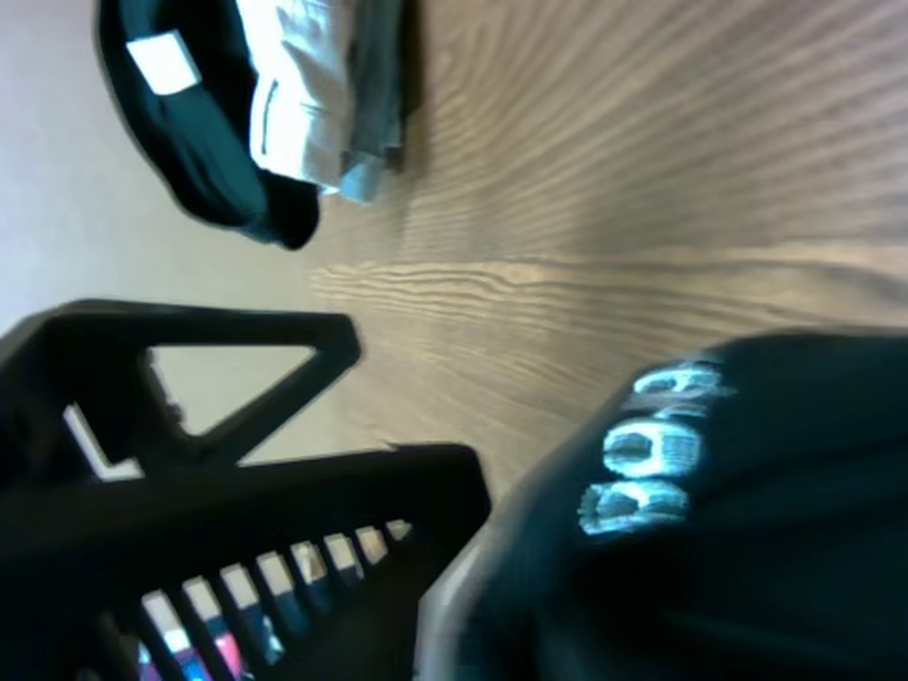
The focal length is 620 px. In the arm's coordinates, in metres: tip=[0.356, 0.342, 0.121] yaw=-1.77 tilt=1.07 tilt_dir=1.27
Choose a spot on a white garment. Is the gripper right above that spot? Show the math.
White garment: pixel (299, 29)
Where the gripper would land: (897, 409)
Offset right in the picture ≈ -0.288 m
Offset up in the picture ≈ 0.110 m
Picture right, in the arm's axes = (cos(yaw), sin(yaw)) = (cos(-1.77), sin(-1.77)) = (-0.198, -0.980)
Picture up, in the arm's axes = (-sin(yaw), cos(yaw)) = (0.980, -0.198)
Move = offset right × picture right + offset up × picture up = -0.288 × (-0.198, -0.980) + 0.110 × (0.980, -0.198) = (0.165, 0.260) m
Target = tip + move = (0.356, 0.342) + (0.165, 0.260) = (0.521, 0.602) m
Distance to move = √(0.165² + 0.260²) = 0.308 m
Lined up (within 0.02 m)? 0.308 ≥ 0.02, so no
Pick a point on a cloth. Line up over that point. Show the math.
Cloth: pixel (850, 545)
Where the gripper would land: (897, 409)
Offset right in the picture ≈ 0.002 m
Offset up in the picture ≈ -0.034 m
Picture right, in the arm's axes = (cos(yaw), sin(yaw)) = (cos(-1.77), sin(-1.77)) = (-0.198, -0.980)
Picture up, in the arm's axes = (-sin(yaw), cos(yaw)) = (0.980, -0.198)
Move = offset right × picture right + offset up × picture up = 0.002 × (-0.198, -0.980) + (-0.034) × (0.980, -0.198) = (-0.034, 0.005) m
Target = tip + move = (0.356, 0.342) + (-0.034, 0.005) = (0.322, 0.347) m
Distance to move = √((-0.034)² + 0.005²) = 0.034 m
Lined up to begin with (within 0.02 m)? 0.034 ≥ 0.02, so no
